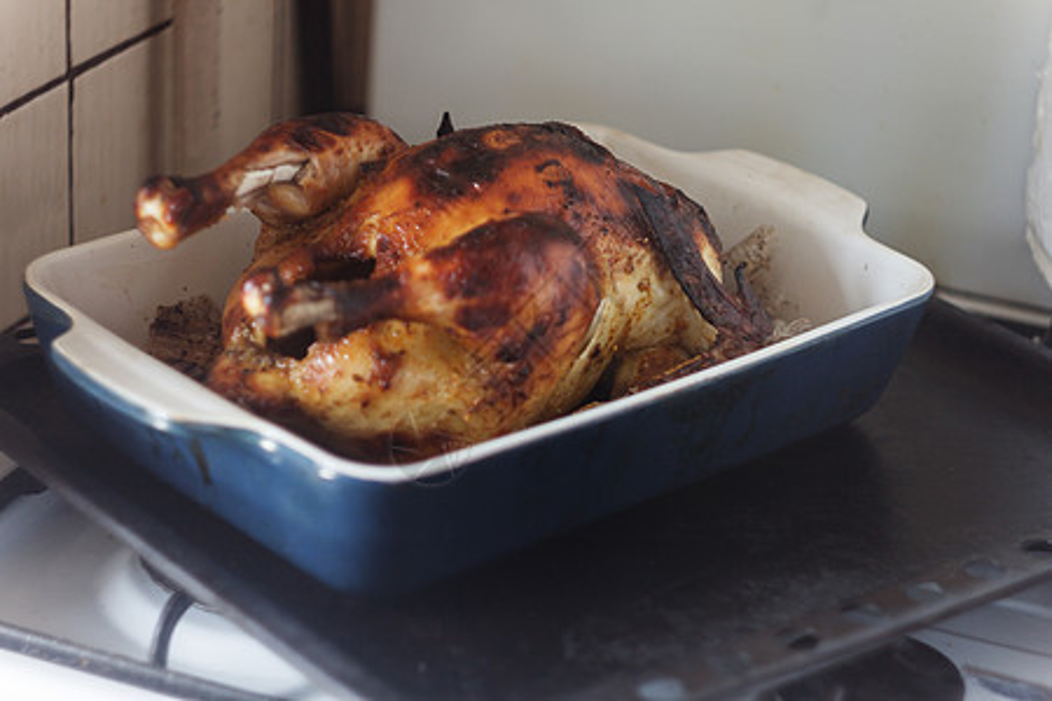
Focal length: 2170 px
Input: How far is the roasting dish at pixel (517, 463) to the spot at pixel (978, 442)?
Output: approximately 300 mm
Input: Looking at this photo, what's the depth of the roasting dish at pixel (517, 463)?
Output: approximately 835 mm
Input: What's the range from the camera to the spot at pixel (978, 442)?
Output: approximately 1040 mm
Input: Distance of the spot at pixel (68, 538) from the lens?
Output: approximately 951 mm
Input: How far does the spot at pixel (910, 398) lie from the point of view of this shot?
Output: approximately 1083 mm
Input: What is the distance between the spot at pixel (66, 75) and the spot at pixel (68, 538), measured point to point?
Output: approximately 227 mm
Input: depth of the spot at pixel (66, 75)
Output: approximately 1030 mm
